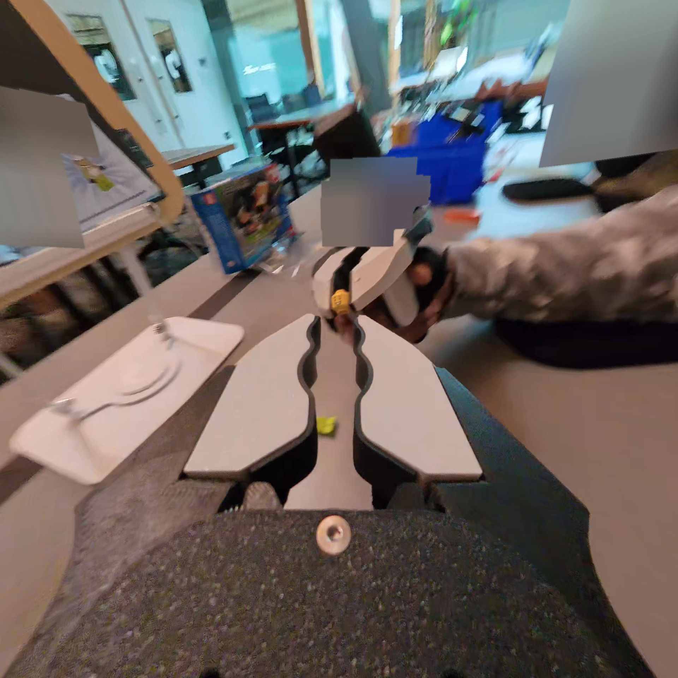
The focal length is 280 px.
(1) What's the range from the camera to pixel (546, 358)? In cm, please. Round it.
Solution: 29
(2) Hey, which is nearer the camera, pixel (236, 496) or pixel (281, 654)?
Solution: pixel (281, 654)
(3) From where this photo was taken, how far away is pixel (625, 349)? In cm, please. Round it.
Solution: 27
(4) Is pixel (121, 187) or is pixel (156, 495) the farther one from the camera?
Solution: pixel (121, 187)
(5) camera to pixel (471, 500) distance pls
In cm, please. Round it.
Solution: 6
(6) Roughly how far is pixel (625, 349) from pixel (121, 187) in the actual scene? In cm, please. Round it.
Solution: 52
